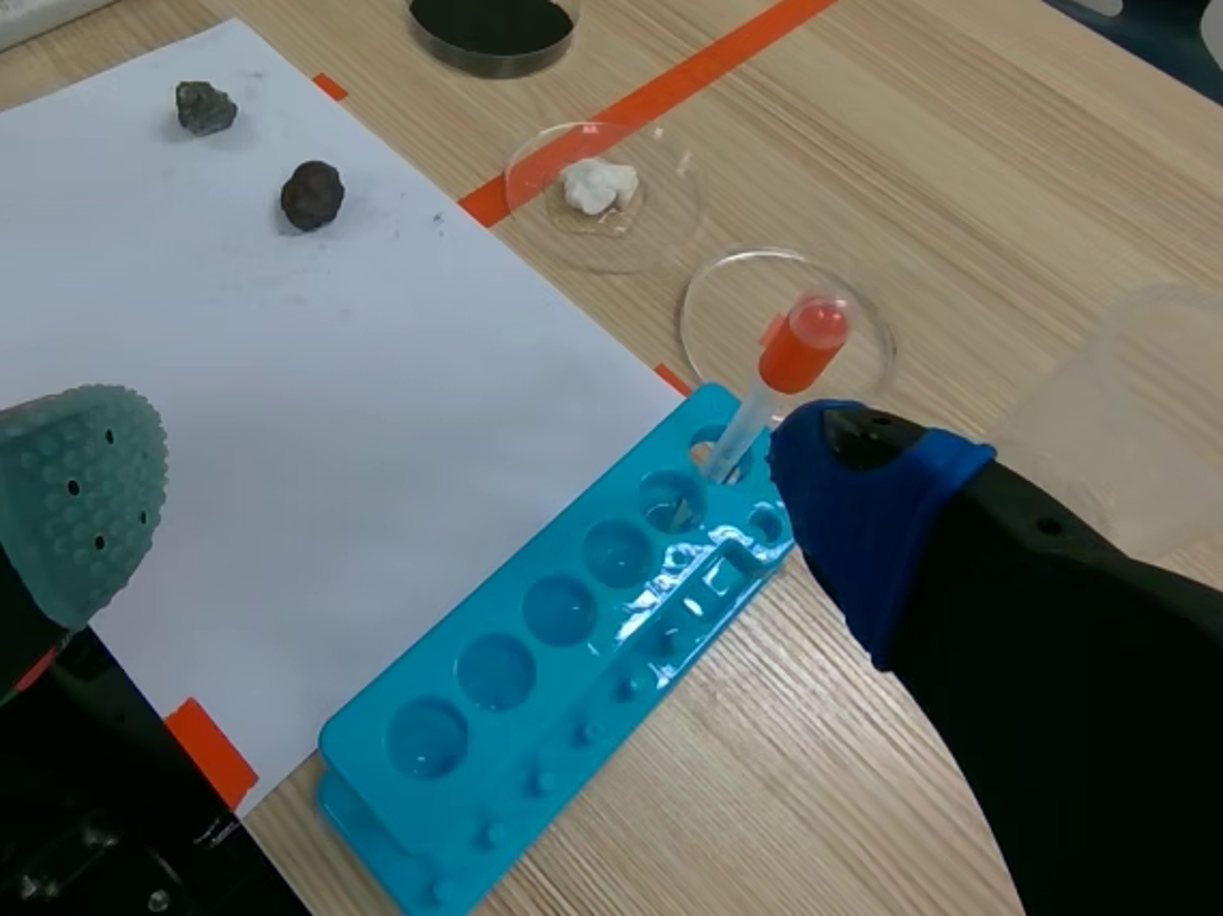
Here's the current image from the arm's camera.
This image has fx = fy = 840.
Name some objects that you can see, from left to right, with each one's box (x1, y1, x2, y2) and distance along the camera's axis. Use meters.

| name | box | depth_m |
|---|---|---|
| dark brown rock | [281, 161, 345, 232] | 0.343 |
| clear petri dish | [504, 122, 702, 272] | 0.383 |
| white rock | [560, 159, 639, 215] | 0.369 |
| clear petri dish | [678, 249, 897, 423] | 0.361 |
| test tube | [702, 292, 848, 483] | 0.167 |
| clear plastic container | [989, 285, 1223, 558] | 0.251 |

